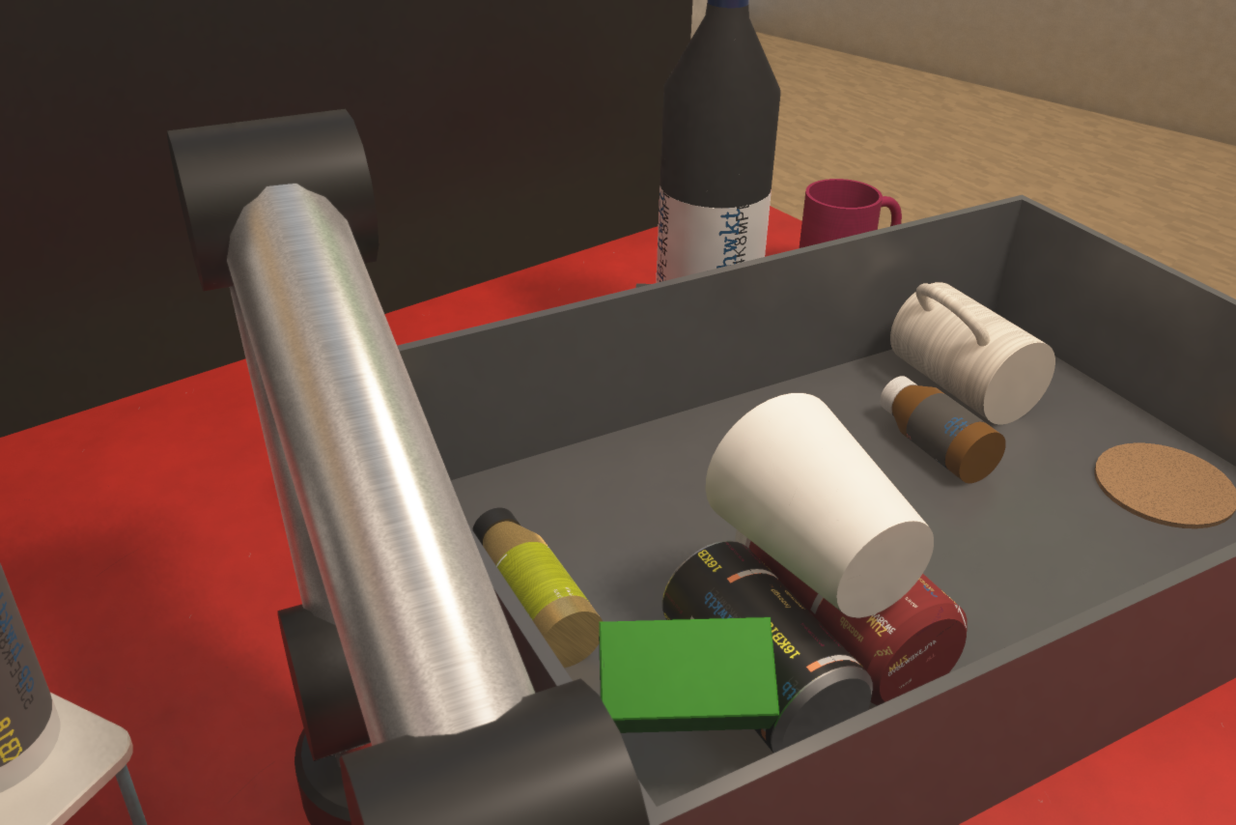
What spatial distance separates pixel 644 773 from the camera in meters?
0.61

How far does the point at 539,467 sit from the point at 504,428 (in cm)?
4.1

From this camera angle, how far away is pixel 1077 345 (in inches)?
37.66

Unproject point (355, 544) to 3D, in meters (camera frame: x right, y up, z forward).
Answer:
(-0.091, -0.046, 0.391)

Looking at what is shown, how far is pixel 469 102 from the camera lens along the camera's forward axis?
1.13 m

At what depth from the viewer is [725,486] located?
2.060 ft

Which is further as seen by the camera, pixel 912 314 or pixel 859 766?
pixel 912 314

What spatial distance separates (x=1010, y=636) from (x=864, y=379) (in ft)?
0.98

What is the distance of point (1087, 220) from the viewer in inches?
124.71

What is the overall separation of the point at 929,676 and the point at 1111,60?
3752mm

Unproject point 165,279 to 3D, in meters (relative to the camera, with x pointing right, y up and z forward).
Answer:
(-0.408, 0.120, 1.019)

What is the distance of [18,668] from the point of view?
0.51 m

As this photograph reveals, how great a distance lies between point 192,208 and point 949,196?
3084mm

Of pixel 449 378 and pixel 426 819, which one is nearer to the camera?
pixel 426 819

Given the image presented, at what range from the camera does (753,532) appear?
621mm

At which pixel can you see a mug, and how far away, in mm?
(972,353), 870 mm

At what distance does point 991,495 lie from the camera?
0.82m

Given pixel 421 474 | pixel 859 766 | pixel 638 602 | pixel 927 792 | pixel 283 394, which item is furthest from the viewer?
pixel 638 602
